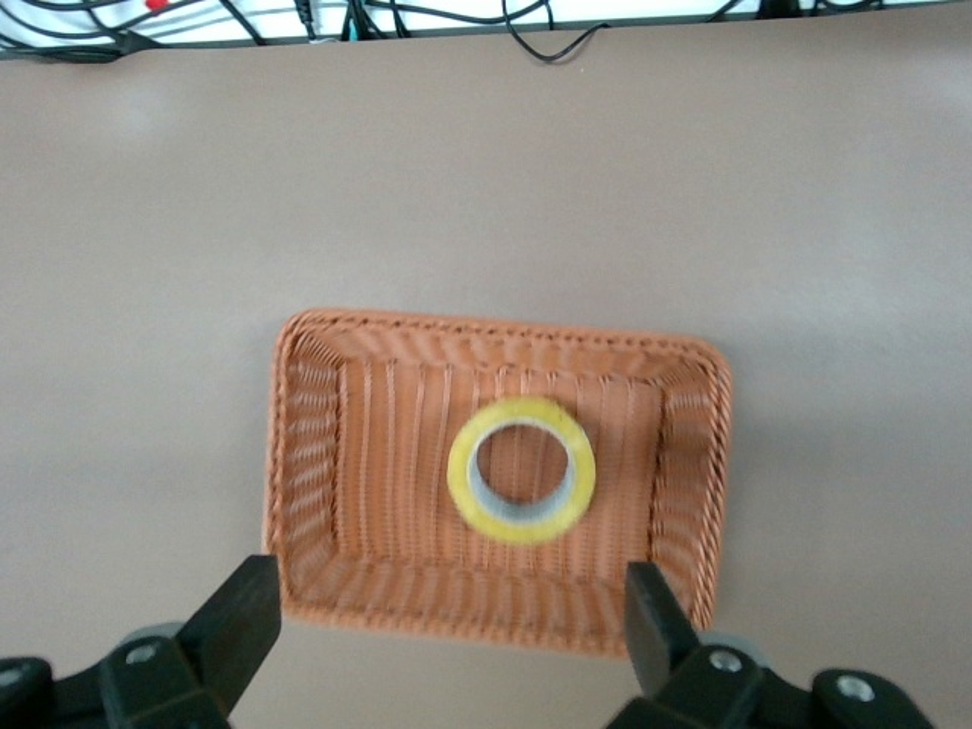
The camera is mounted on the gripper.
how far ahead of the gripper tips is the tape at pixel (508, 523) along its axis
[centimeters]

Roughly 28.6 centimeters.

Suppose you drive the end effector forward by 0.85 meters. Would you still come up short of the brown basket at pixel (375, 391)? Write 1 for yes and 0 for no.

0

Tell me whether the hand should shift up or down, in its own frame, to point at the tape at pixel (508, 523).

It's down.

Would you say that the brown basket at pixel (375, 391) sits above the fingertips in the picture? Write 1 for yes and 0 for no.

1.

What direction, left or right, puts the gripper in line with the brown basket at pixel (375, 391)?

Left!

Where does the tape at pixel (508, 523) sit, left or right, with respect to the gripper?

Should be right.

